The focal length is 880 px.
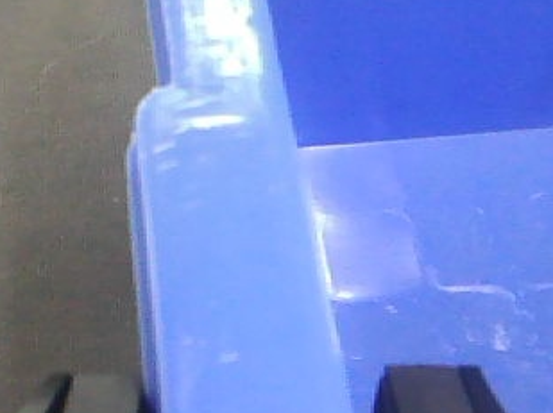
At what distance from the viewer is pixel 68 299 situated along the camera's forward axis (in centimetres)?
53.3

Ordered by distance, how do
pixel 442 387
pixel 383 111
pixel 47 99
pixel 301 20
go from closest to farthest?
pixel 442 387 < pixel 301 20 < pixel 383 111 < pixel 47 99

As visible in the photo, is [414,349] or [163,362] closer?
[163,362]

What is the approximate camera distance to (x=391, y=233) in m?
0.322

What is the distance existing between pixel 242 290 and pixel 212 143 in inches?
0.88

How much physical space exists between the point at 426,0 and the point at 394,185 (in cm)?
7.9

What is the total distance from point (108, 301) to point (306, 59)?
0.895 ft

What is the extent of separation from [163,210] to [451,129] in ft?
0.796

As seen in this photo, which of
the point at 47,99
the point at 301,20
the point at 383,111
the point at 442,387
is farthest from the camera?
the point at 47,99

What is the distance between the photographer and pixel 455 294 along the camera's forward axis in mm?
309

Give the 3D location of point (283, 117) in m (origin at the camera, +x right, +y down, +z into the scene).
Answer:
(0.001, -0.013, 0.124)

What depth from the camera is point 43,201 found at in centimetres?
58.3

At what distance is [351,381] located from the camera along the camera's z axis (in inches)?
11.52

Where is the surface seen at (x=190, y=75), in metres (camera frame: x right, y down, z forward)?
(-0.012, -0.019, 0.126)

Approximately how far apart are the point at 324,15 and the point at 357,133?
74mm

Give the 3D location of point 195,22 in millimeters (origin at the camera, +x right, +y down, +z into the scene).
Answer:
(-12, -28, 133)

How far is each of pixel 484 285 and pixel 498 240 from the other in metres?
0.020

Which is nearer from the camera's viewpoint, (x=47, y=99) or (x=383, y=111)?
(x=383, y=111)

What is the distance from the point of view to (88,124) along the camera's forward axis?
619 mm

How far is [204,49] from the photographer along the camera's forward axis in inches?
5.08

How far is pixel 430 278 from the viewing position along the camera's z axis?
31.2cm

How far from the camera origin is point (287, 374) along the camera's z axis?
0.333 feet

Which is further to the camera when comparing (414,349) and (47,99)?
(47,99)
